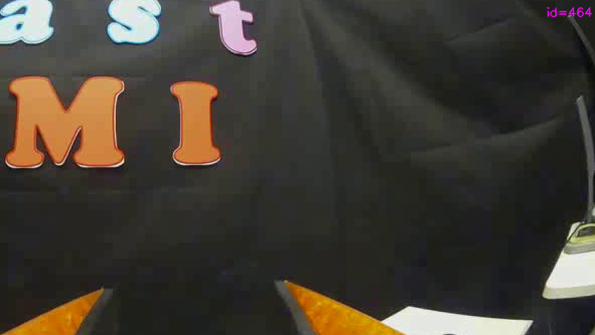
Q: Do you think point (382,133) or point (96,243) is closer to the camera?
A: point (96,243)
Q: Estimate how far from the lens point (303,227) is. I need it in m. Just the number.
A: 1.34
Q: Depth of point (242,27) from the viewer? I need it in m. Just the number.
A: 1.30
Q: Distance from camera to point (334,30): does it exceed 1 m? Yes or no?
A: Yes
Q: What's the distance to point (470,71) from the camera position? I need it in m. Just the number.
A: 0.96
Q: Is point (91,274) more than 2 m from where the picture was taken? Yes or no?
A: No
